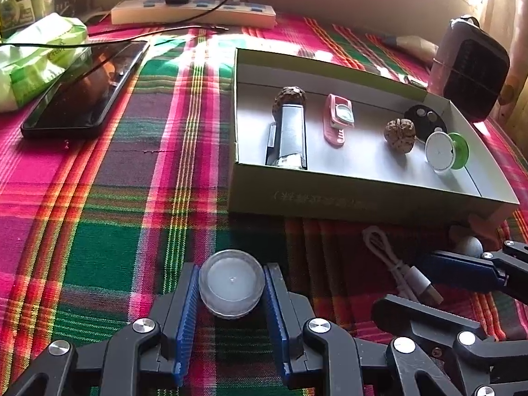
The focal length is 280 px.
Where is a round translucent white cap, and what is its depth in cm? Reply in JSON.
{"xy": [231, 278], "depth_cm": 11.2}
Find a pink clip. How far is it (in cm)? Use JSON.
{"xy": [338, 110], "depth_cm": 19.1}
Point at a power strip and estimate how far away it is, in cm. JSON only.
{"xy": [132, 10], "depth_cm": 34.1}
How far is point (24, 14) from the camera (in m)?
0.297
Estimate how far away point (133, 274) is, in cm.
12.6
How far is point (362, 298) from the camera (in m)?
0.128
